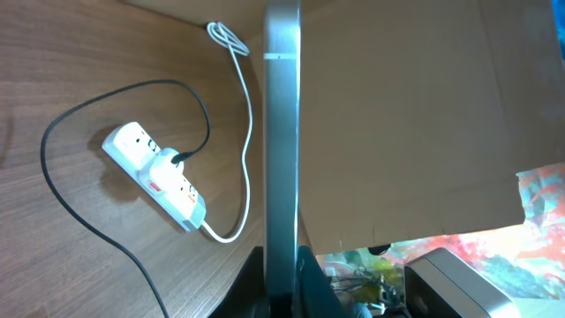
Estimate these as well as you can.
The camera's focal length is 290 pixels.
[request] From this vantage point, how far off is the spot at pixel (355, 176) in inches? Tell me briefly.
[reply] The spot at pixel (355, 176) sits about 35.6 in away.
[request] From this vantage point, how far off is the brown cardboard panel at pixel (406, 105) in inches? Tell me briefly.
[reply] The brown cardboard panel at pixel (406, 105) sits about 32.3 in away.
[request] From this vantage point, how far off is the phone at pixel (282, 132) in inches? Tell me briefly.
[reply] The phone at pixel (282, 132) sits about 2.5 in away.
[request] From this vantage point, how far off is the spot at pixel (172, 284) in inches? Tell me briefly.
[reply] The spot at pixel (172, 284) sits about 17.5 in away.
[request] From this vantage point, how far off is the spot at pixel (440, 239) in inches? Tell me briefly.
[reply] The spot at pixel (440, 239) sits about 89.7 in away.
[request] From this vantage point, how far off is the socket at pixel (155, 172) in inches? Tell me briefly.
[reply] The socket at pixel (155, 172) sits about 15.7 in away.
